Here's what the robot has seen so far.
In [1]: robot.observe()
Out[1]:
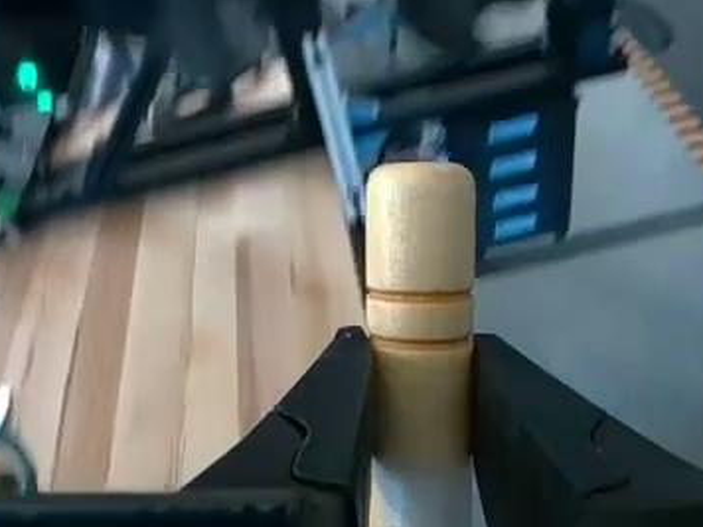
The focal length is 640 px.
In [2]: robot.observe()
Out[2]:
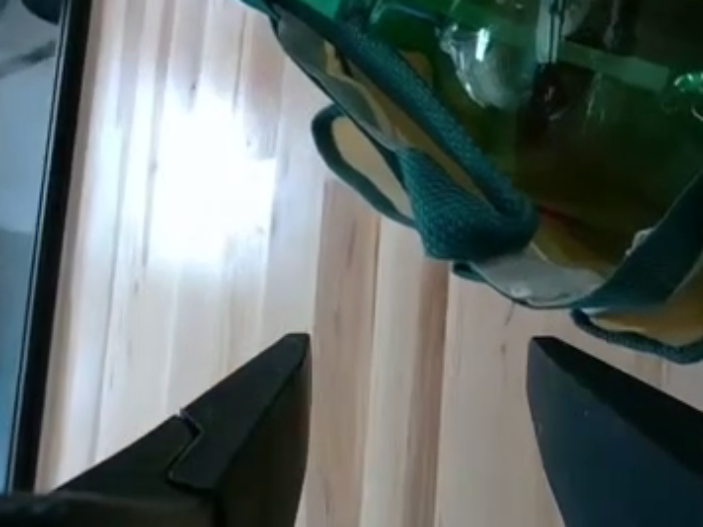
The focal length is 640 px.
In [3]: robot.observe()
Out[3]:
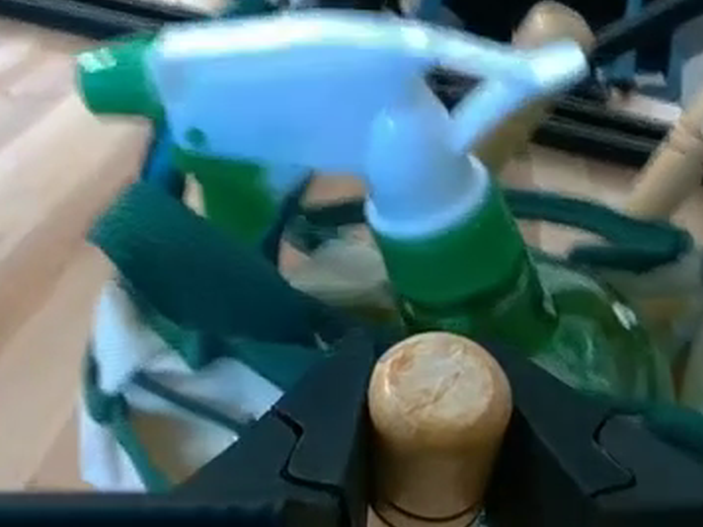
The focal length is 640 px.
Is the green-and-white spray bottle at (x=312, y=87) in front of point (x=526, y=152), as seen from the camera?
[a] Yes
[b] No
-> a
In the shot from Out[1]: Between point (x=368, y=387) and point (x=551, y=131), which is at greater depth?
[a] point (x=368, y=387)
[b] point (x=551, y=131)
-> b
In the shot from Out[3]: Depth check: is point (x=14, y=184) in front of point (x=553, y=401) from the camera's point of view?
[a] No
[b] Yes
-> a
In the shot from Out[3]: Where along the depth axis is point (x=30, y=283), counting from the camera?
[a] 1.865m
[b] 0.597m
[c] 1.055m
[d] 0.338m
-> d
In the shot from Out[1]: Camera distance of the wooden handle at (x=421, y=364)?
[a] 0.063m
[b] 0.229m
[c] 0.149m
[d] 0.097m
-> d
